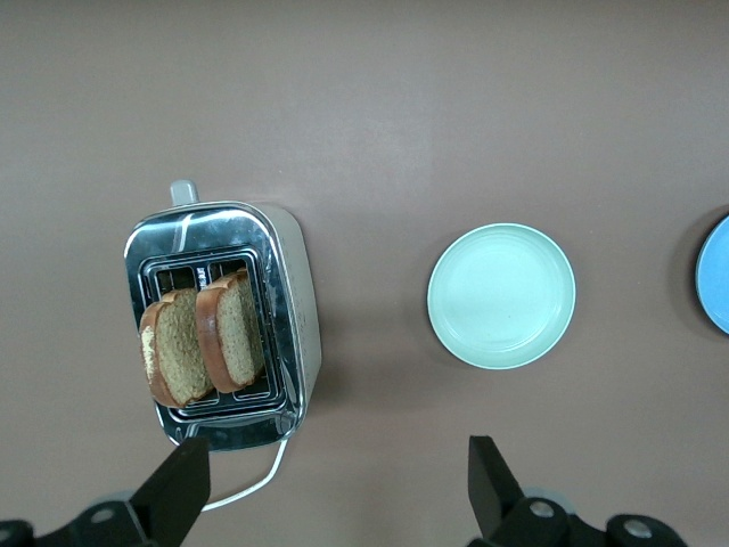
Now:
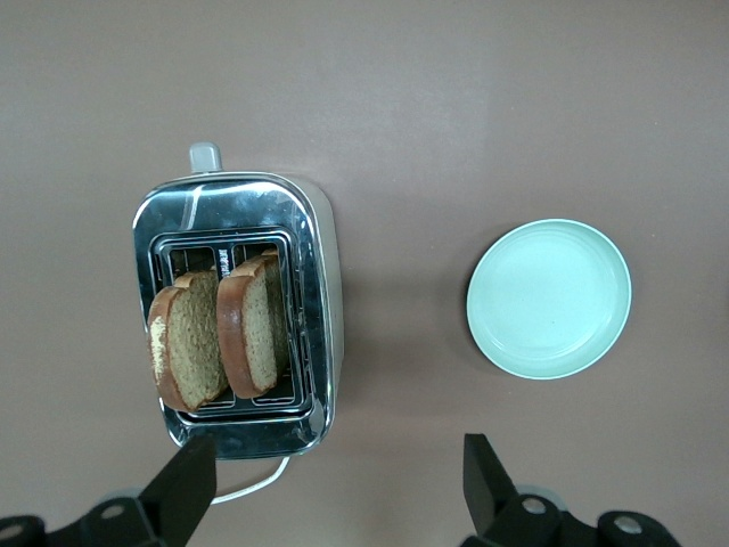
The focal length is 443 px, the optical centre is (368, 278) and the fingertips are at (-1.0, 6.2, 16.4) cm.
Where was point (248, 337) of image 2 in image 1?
[223, 338]
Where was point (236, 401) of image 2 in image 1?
[220, 398]
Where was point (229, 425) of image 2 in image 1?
[216, 420]
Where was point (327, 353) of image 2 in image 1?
[295, 350]
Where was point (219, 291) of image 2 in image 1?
[197, 301]
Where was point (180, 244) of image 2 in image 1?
[165, 266]
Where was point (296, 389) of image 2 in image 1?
[271, 384]
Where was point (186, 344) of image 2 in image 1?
[173, 349]
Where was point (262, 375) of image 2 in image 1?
[239, 372]
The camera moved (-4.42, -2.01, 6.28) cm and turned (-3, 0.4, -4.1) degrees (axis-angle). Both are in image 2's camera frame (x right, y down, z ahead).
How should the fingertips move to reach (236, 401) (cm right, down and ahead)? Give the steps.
Same point in image 1: (220, 398)
Lens distortion: small
Without the rotation = (220, 398) rotated by (3, -0.4, 4.1) degrees = (211, 363)
Disparity in y = 363 - 401 = -38 px
Pixels from centre = 363 - 278 = 85 px
Depth = (focal length × move down - pixels from centre × move ahead) / disparity = (443 × (-2.01) - 85 × 6.28) / (-38) = (-890.43 - 533.8) / (-38) = -1424.23 / (-38) = 37.5 cm
Right of the camera = (x - centre x) × depth / focal length = (236 - 368) × 37.5 / 443 = -11.2 cm
Down from the camera = (y - centre y) × depth / focal length = (401 - 278) × 37.5 / 443 = 10.4 cm
Offset = (right, down, depth) - fingertips = (-11.2, 10.4, 37.5) - (-1.0, 6.2, 16.4) = (-10.2, 4.2, 21.1) cm
Is that point where the fingertips would close? no
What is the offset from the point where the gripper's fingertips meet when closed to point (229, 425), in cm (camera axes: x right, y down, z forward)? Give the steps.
Same point in image 1: (216, 420)
Lens distortion: small
Without the rotation = (216, 420) rotated by (3, -0.4, 4.1) degrees = (206, 384)
Disparity in y = 384 - 425 = -41 px
Pixels from centre = 384 - 278 = 106 px
Depth = (focal length × move down - pixels from centre × move ahead) / disparity = (443 × (-2.01) - 106 × 6.28) / (-41) = (-890.43 - 665.68) / (-41) = -1556.11 / (-41) = 38.0 cm
Right of the camera = (x - centre x) × depth / focal length = (229 - 368) × 38.0 / 443 = -11.9 cm
Down from the camera = (y - centre y) × depth / focal length = (425 - 278) × 38.0 / 443 = 12.6 cm
Offset = (right, down, depth) - fingertips = (-11.9, 12.6, 38.0) - (-1.0, 6.2, 16.4) = (-10.9, 6.4, 21.6) cm
Is that point where the fingertips would close? no
